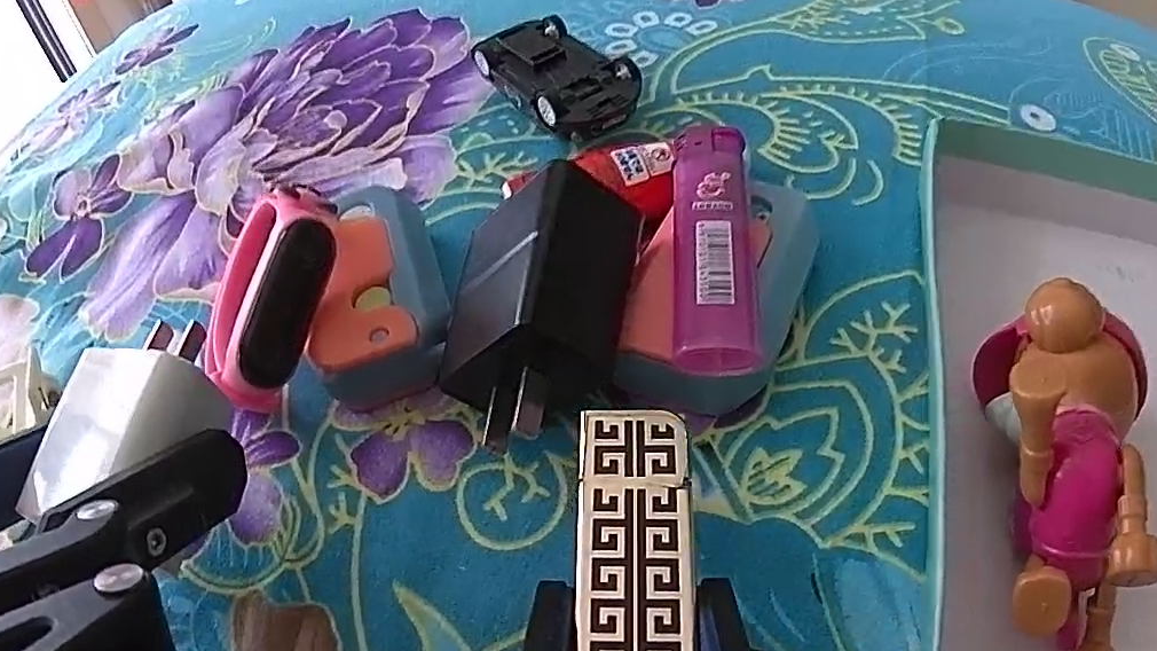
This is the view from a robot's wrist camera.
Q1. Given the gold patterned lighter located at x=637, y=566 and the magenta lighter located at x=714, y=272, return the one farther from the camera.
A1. The magenta lighter

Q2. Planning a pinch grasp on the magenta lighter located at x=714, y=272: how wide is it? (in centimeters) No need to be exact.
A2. 2 cm

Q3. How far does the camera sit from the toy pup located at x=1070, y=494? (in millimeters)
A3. 108 mm

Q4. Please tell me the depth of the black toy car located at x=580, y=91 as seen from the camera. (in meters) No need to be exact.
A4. 0.21 m

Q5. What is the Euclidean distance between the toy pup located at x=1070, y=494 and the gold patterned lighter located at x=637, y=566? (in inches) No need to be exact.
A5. 3 in

